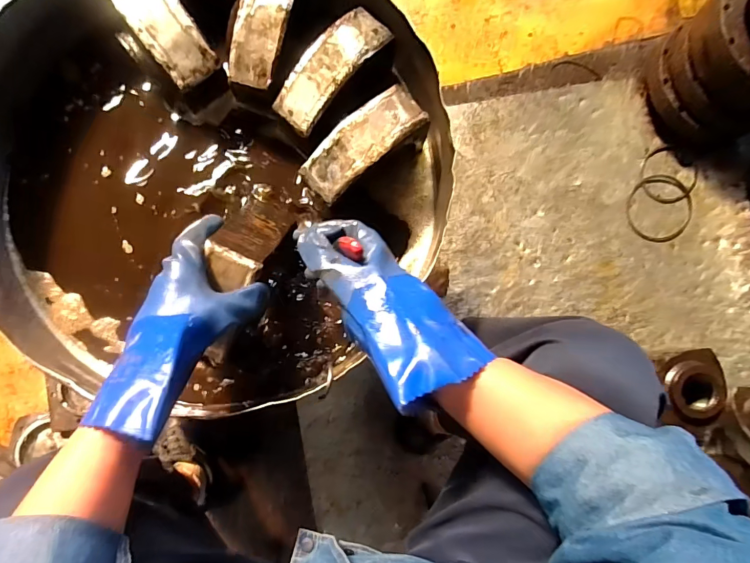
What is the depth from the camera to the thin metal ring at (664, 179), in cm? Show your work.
Edges: (640, 176), (698, 175)
Actual size parallel to the image plane ≈ 11.7 cm
Size in the image = √((698 − 640)² + (176 − 175)²) = 58 px
Focal length ≈ 410 px
Depth = focal length × actual size ÷ size in the image = 410 × 11.7 ÷ 58 = 82.7 cm
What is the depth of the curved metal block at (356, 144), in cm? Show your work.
Edges: (308, 187), (412, 98)
Actual size parallel to the image plane ≈ 15.7 cm
Size in the image = √((412 − 308)² + (187 − 98)²) = 137 px
Depth = focal length × actual size ÷ size in the image = 410 × 15.7 ÷ 137 = 47.0 cm
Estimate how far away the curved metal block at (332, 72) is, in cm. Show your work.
Edges: (373, 17), (284, 120)
Actual size parallel to the image plane ≈ 15.7 cm
Size in the image = √((373 − 284)² + (120 − 17)²) = 136 px
Depth = focal length × actual size ÷ size in the image = 410 × 15.7 ÷ 136 = 47.3 cm
